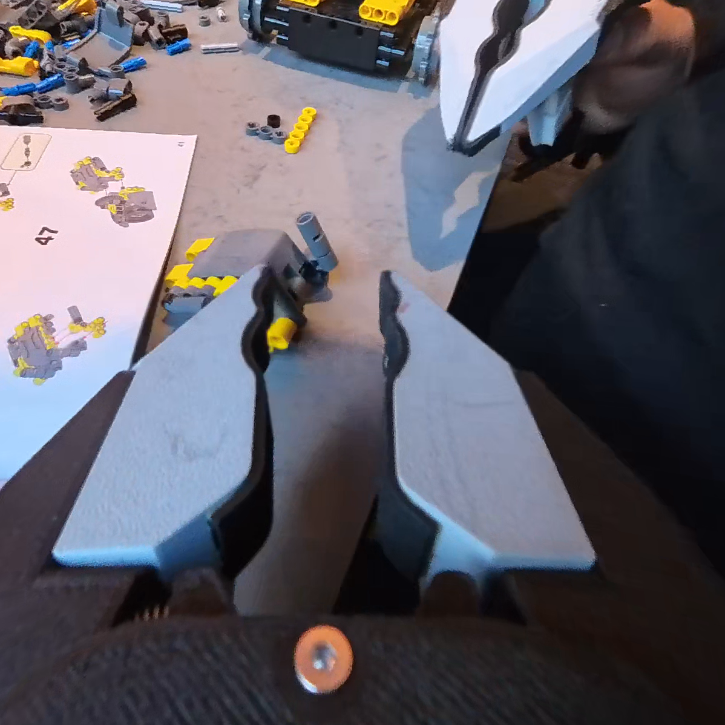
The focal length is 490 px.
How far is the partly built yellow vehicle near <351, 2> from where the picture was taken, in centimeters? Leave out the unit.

27.7

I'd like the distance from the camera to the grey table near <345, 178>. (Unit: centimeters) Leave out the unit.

23.7

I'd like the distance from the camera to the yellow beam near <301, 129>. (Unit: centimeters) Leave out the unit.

25.2

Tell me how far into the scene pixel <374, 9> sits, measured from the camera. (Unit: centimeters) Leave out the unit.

26.0

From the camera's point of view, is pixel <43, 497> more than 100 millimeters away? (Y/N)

N.

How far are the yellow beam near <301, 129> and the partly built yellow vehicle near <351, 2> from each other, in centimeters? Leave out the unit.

9.9

